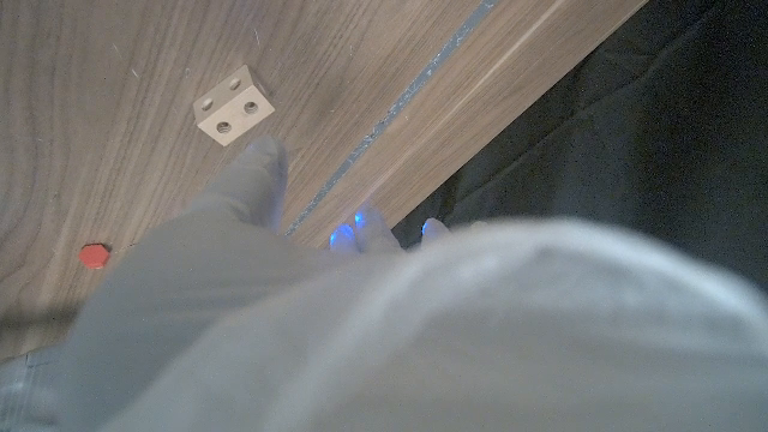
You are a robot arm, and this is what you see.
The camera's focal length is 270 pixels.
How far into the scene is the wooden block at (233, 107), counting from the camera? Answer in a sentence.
In camera coordinates, the wooden block at (233, 107) has a depth of 23.2 cm.
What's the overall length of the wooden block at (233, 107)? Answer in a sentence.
Judging from the image, the wooden block at (233, 107) is about 5.9 cm long.
